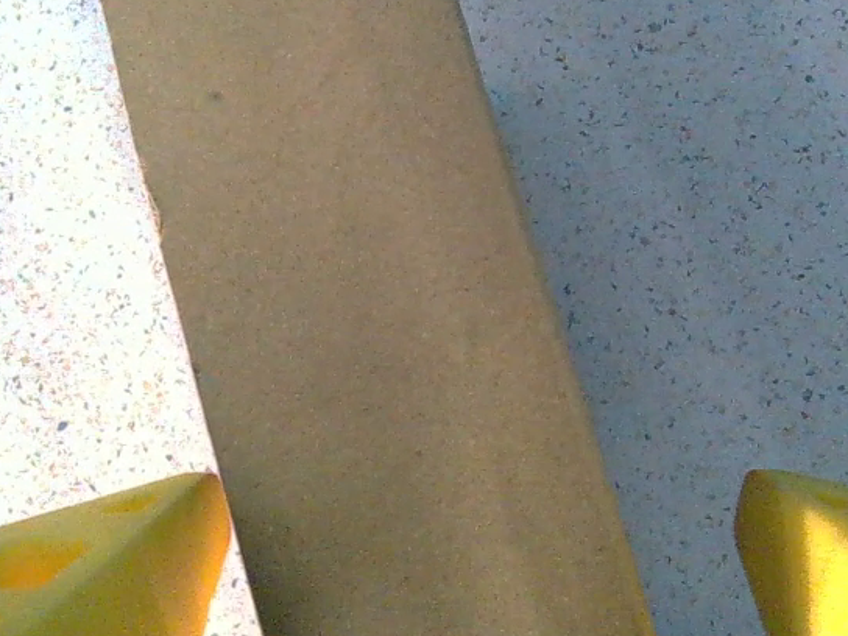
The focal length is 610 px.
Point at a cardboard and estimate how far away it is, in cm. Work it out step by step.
Pixel: (409, 455)
Opposite edges: (182, 317), (524, 226)
Size in pixels = √((524 − 182)² + (317 − 226)²) = 354 px
Actual size ≈ 4.8 cm
Distance from the camera = focal length × actual size ÷ size in pixels = 610 × 4.8 ÷ 354 = 8.3 cm
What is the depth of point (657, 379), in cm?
23.3
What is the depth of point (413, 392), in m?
0.079
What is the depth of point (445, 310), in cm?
8.0
